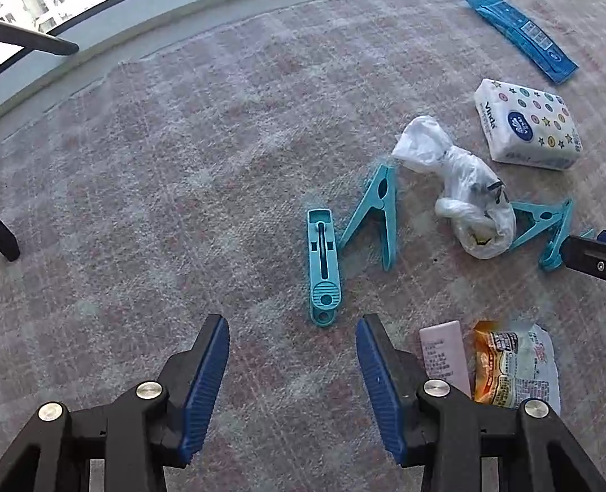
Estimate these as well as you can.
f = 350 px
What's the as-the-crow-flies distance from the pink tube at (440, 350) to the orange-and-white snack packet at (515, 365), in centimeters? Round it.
5 cm

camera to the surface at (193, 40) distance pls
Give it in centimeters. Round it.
22 cm

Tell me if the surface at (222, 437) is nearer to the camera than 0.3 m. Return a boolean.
True

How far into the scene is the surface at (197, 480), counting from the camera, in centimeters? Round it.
14 cm

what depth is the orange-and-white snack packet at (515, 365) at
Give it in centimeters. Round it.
14 cm

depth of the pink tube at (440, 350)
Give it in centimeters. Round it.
14 cm

